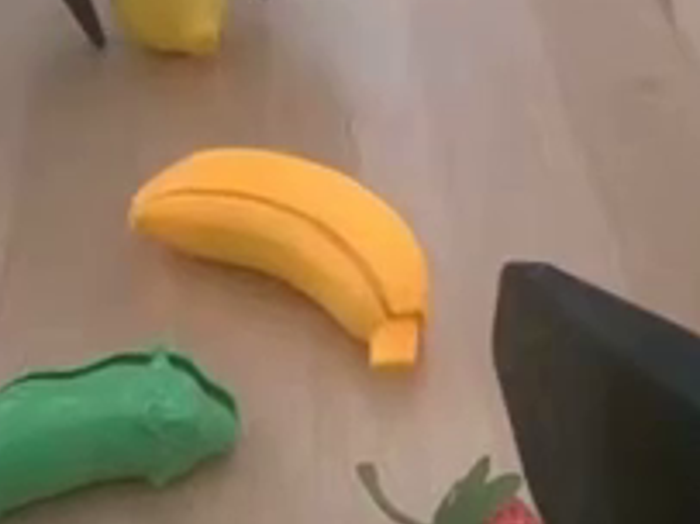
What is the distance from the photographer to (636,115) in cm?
40.2

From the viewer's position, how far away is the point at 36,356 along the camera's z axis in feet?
1.04

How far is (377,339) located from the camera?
311 mm

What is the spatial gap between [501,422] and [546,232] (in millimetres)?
74

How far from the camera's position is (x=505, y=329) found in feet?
0.37

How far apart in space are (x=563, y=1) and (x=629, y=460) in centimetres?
38.1

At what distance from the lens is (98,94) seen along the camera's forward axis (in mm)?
402

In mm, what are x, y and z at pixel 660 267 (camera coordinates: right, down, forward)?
(88, 0, 352)

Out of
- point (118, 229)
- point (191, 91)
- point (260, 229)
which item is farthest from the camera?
point (191, 91)

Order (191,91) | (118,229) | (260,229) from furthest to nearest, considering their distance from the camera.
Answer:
1. (191,91)
2. (118,229)
3. (260,229)

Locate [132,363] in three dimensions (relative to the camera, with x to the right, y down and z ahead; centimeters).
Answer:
(-5.6, 2.6, 28.6)

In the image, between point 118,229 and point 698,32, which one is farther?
point 698,32

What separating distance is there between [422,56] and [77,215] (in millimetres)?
145

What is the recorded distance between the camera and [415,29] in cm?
43.5

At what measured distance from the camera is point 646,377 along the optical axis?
8.8cm

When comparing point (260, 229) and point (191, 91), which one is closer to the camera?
point (260, 229)

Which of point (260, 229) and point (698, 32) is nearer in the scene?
point (260, 229)

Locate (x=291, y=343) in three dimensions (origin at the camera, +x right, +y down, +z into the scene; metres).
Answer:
(-0.018, 0.023, 0.325)

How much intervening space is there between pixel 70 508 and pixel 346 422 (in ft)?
0.25

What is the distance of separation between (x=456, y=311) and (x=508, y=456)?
0.05 metres

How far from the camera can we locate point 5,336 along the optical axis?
1.052ft

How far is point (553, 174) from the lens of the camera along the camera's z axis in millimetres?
380

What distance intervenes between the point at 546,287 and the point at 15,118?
0.32 meters
